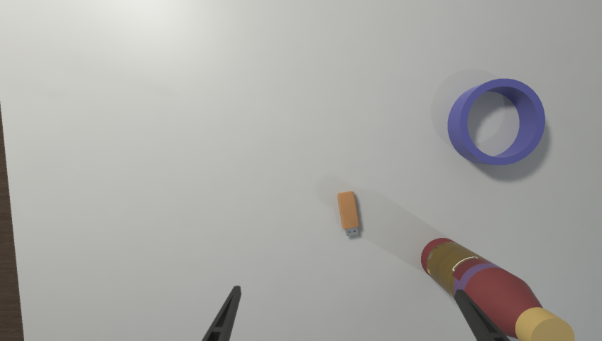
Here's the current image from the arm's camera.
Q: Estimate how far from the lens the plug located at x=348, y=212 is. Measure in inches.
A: 12.2 inches
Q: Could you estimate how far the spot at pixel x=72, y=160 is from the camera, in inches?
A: 12.3 inches
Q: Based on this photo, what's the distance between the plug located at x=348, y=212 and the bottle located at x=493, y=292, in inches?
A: 5.7 inches
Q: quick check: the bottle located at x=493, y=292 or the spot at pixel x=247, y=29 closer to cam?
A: the bottle located at x=493, y=292
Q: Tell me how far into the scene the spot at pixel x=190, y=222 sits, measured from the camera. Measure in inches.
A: 12.5 inches
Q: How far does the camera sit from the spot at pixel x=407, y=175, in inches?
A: 12.5 inches
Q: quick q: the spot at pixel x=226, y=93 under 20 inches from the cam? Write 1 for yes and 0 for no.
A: 1
